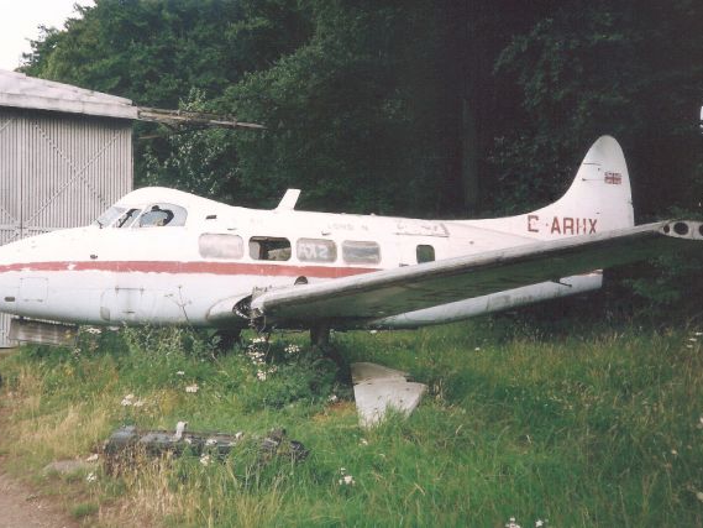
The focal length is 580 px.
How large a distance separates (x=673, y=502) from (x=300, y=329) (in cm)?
543

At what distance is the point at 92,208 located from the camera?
43.8 feet

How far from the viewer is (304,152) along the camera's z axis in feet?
57.4

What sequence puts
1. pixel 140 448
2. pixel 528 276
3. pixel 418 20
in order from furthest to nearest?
1. pixel 418 20
2. pixel 528 276
3. pixel 140 448

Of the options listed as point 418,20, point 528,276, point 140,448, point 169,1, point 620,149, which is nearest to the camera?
point 140,448

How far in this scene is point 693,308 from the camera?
8.45 metres

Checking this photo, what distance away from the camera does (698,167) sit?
7.95 meters

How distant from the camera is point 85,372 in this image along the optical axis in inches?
300

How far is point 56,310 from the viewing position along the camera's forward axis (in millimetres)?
7861

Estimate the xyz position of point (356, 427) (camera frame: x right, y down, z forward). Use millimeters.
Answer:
(47, 1590, 5702)

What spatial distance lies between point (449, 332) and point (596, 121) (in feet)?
15.5

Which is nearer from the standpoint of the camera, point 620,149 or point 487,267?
point 487,267

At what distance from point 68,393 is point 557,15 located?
974cm

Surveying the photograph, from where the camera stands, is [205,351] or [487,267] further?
[205,351]

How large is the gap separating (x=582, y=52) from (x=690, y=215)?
12.1ft

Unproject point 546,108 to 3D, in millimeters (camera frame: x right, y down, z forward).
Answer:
(3683, -2940, 11141)

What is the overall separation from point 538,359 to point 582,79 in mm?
5033

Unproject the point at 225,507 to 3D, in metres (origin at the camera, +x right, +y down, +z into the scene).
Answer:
(-0.87, 1.67, 3.99)

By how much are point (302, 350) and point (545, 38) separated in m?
6.87

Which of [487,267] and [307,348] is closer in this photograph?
[487,267]

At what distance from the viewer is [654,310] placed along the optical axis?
9317mm

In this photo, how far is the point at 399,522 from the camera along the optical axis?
12.4 ft

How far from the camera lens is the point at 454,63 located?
14.7 m
